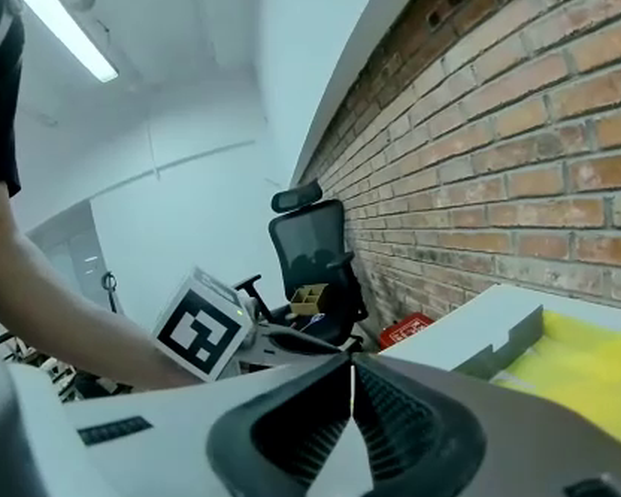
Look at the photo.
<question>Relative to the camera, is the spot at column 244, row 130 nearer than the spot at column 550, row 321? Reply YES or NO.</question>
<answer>NO</answer>
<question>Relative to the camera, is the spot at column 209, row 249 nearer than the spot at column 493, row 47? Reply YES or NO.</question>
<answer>NO</answer>
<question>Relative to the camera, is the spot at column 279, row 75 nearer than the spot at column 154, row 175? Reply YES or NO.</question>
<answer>YES</answer>
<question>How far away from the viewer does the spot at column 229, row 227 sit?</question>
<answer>The depth is 2.53 m.</answer>
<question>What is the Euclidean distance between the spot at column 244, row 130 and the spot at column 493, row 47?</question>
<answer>They're about 2.65 m apart.</answer>
